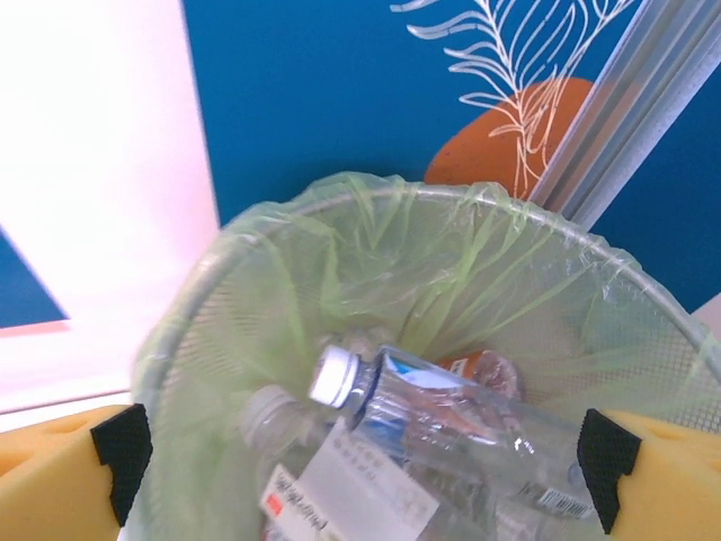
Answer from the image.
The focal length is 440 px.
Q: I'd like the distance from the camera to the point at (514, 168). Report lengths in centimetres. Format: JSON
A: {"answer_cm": 33.5}
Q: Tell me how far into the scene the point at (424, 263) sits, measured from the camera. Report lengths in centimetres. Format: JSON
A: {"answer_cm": 27.9}
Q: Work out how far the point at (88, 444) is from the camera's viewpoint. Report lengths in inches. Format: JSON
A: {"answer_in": 3.0}
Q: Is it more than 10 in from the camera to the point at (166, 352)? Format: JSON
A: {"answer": false}
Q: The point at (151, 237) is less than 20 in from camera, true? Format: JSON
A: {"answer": true}
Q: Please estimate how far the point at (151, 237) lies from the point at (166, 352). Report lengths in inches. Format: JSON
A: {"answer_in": 5.6}
